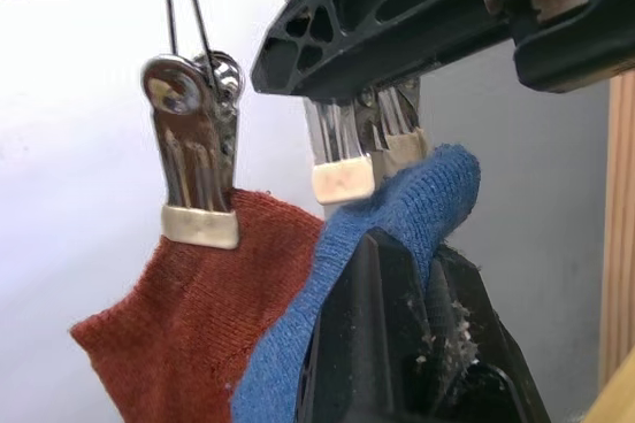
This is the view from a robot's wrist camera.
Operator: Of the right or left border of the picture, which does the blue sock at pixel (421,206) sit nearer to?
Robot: Right.
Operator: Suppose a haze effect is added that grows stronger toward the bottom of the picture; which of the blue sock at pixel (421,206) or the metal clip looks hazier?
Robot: The blue sock.
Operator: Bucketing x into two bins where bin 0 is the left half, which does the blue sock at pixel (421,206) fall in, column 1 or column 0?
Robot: Column 1.
